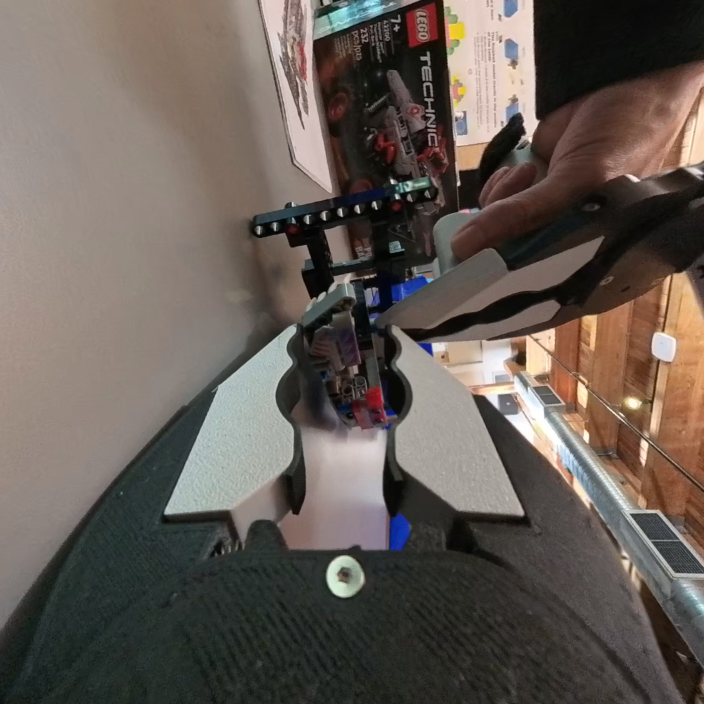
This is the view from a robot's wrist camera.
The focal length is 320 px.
| the point at (666,121) range from camera | 0.141 m |
| the point at (586,164) range from camera | 0.141 m |
| the point at (657,606) range from camera | 3.645 m |
| the point at (628,291) range from camera | 0.178 m |
| the point at (481,525) range from camera | 0.061 m |
| the point at (640,683) range from camera | 0.043 m |
